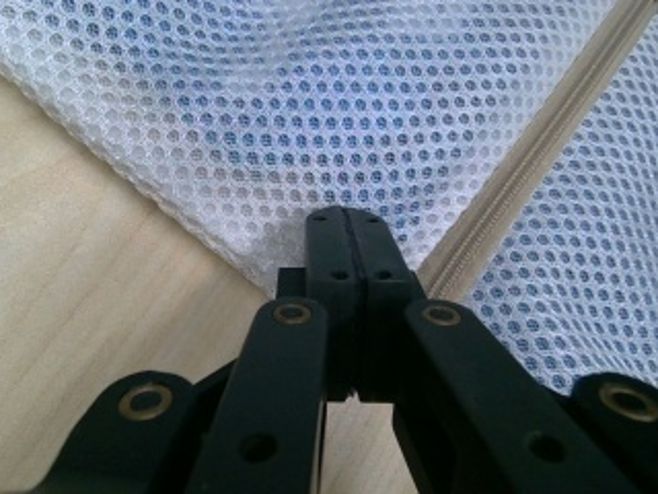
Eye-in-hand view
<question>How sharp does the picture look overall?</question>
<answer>Slightly soft and grainy</answer>
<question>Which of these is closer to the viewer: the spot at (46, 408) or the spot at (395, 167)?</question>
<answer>spot at (46, 408)</answer>
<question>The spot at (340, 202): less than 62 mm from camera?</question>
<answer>No</answer>
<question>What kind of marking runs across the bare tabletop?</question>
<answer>Faint wood grain</answer>
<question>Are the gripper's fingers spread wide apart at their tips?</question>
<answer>No, the tips of the fingers are pressed together.</answer>
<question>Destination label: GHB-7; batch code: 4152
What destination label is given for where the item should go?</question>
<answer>The item should go to GHB-7.</answer>
